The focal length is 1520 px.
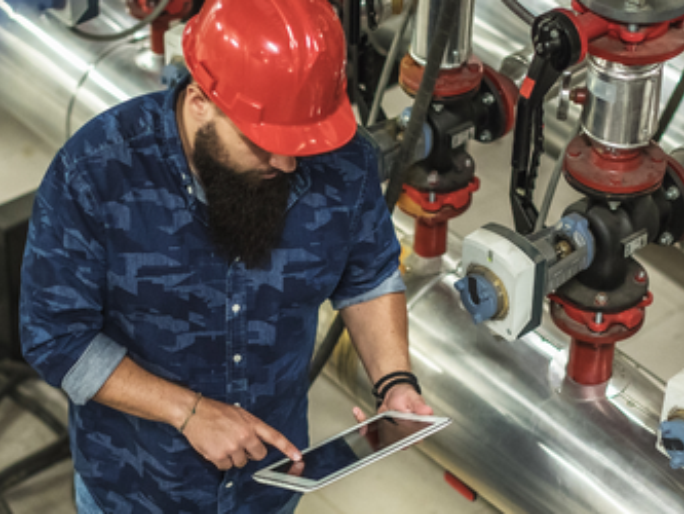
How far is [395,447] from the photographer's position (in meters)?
2.03

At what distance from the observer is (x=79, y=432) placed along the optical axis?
2.15m

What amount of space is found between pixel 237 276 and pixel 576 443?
1.03 meters

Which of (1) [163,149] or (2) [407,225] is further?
(2) [407,225]

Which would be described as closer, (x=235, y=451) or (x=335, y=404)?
(x=235, y=451)

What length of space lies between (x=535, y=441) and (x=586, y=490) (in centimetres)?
14

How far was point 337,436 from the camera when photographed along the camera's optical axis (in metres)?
2.10

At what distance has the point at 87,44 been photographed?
371 cm

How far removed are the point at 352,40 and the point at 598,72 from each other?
1.91ft

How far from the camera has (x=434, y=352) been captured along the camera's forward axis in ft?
9.74

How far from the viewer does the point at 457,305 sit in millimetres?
3021

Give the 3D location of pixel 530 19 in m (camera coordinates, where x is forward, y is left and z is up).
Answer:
(2.66, -0.33, 0.41)

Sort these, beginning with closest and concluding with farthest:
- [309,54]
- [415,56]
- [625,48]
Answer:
[309,54] → [625,48] → [415,56]

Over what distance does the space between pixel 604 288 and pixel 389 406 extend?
733mm

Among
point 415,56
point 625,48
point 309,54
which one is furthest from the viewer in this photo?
point 415,56

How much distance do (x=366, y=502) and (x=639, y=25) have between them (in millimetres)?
1195

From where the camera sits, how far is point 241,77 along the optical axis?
69.9 inches

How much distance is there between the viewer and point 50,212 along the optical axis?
6.08 feet

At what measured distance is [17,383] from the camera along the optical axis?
10.7 feet

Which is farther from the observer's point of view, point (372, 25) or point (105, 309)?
point (372, 25)

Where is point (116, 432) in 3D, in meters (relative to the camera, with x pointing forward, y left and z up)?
(2.11, 0.31, -0.24)

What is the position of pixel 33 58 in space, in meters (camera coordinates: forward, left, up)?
(3.74, 0.76, 0.49)

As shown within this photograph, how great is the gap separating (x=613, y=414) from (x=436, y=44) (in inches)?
32.0
